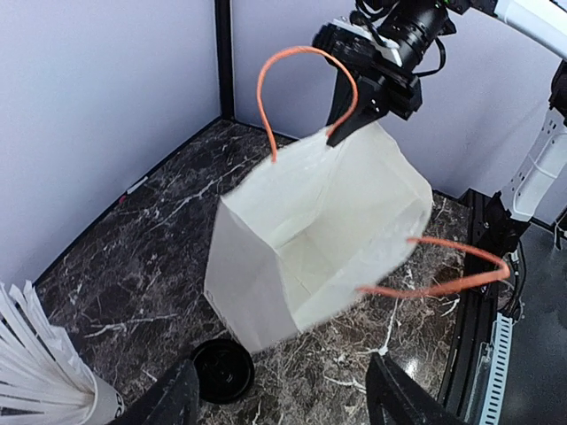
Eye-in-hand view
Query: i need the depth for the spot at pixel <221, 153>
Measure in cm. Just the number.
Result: 72.6
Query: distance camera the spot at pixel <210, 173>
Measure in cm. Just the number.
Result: 67.4
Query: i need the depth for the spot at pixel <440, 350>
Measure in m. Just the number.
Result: 0.407
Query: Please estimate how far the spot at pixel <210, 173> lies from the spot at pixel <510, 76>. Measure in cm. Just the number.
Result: 70.1
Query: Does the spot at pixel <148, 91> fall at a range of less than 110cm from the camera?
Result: Yes
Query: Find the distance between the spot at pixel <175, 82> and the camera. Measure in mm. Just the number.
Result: 665
